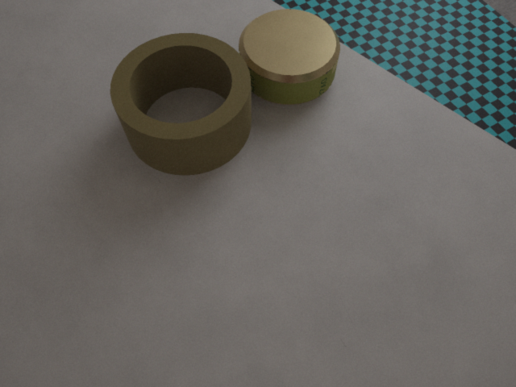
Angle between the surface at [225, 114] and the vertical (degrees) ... 90 deg
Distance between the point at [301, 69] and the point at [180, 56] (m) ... 0.098 m
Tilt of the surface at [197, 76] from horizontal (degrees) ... 90 deg
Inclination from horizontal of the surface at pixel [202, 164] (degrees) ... 90 deg
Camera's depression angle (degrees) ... 61 deg
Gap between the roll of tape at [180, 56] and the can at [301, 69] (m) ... 0.007 m
